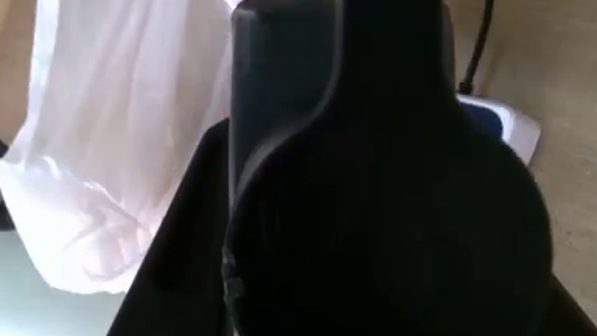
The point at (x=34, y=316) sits 180.3 cm from the camera.
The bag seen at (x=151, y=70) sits 43.3 cm from the camera.
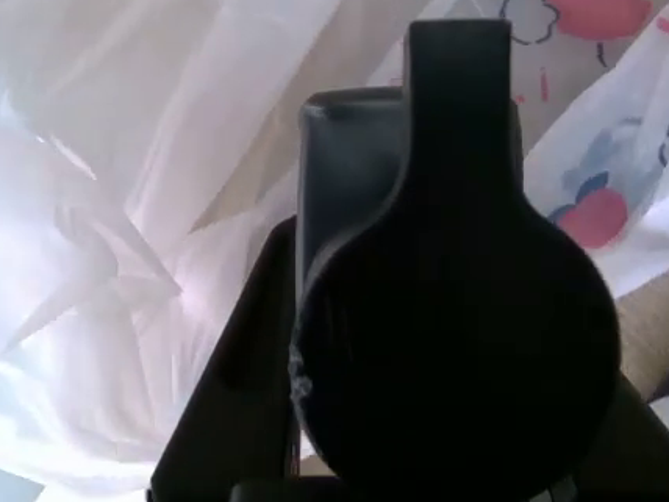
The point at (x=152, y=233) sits 19.4 cm from the camera.
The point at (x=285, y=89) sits 21.3 cm from the camera.
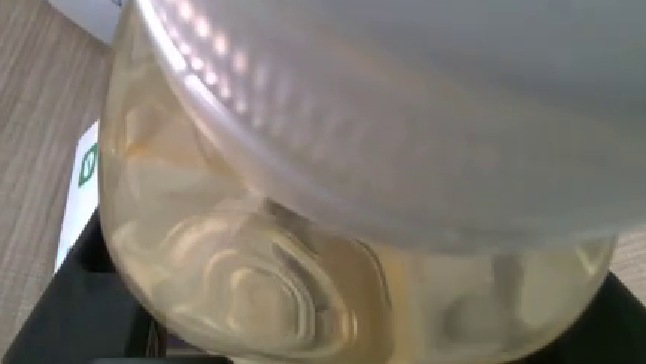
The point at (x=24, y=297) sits 18.7 cm from the camera.
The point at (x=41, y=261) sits 19.7 cm from the camera.
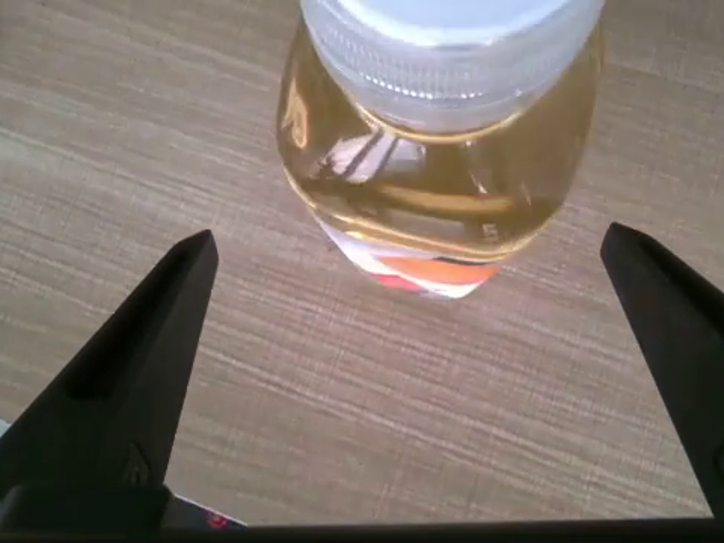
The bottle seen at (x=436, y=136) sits 7.0 cm from the camera.
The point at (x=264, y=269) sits 23.5 cm from the camera.
